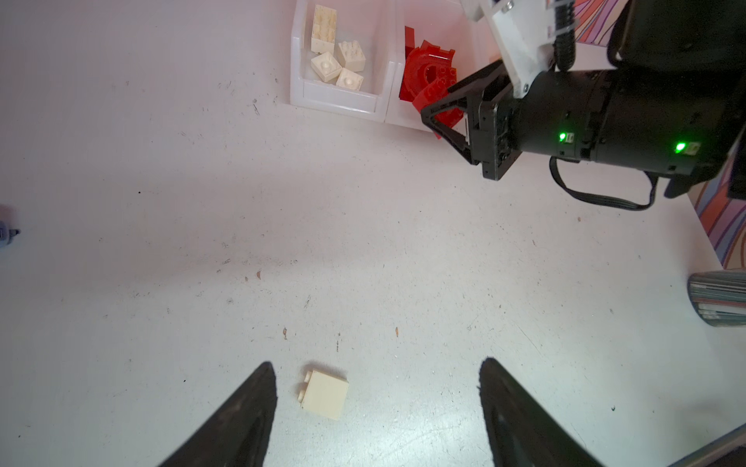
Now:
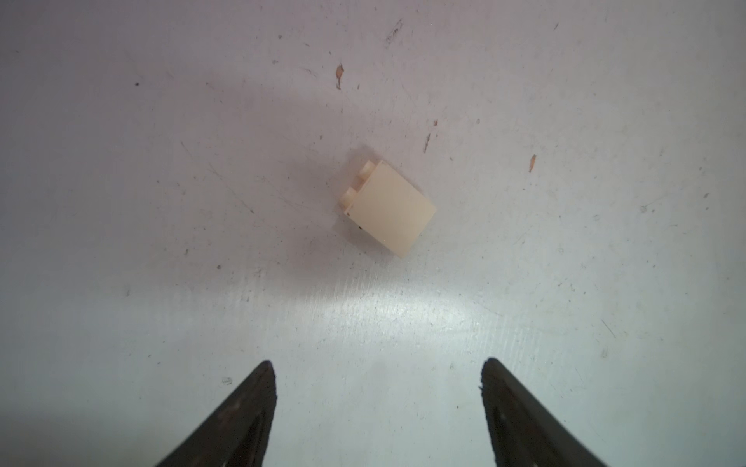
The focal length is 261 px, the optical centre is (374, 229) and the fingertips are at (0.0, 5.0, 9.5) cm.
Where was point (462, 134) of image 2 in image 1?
[354, 333]
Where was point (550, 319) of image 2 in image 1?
[446, 418]
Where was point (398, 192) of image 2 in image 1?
[326, 384]
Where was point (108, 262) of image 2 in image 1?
out of view
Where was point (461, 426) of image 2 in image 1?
out of view
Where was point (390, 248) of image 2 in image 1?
[331, 418]
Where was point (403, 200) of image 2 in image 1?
[330, 387]
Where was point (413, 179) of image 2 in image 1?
[335, 368]
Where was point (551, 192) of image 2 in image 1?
[413, 342]
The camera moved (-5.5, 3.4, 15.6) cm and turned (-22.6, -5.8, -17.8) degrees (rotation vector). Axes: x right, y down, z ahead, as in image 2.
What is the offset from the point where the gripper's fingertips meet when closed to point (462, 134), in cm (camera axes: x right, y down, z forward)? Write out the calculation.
In image 1: (354, 333)
Lens distortion: small
Corrected for the turn = (354, 333) rotated by (22.6, 5.8, 17.8) degrees = (368, 220)
Parallax in x = 368 - 462 = -94 px
Pixels from centre = 368 - 374 = -6 px
Depth = (focal length · move right - pixels from centre · move ahead) / parallax = (261 · (-5.5) - (-6) · 15.6) / (-94) = (-1435.5 - (-93.6)) / (-94) = -1341.9 / (-94) = 14.3 cm
Right of the camera ≈ 4.9 cm
Down from the camera ≈ -4.9 cm
From the fingertips = (right, down, depth) - fingertips = (4.9, -4.9, 14.3) - (0.0, 5.0, 9.5) = (4.9, -9.9, 4.8) cm
Between the fingers? no
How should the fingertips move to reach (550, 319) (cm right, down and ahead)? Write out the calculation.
In image 1: (446, 418)
Lens distortion: small
Corrected for the turn = (446, 418) rotated by (22.6, 5.8, 17.8) degrees = (422, 308)
Parallax in x = 422 - 550 = -128 px
Pixels from centre = 422 - 374 = 48 px
Depth = (focal length · move right - pixels from centre · move ahead) / parallax = (261 · (-5.5) - 48 · 15.6) / (-128) = (-1435.5 - 748.8) / (-128) = -2184.3 / (-128) = 17.1 cm
Right of the camera ≈ 11.6 cm
Down from the camera ≈ 5.5 cm
From the fingertips = (right, down, depth) - fingertips = (11.6, 5.5, 17.1) - (0.0, 5.0, 9.5) = (11.6, 0.5, 7.6) cm
Between the fingers? no
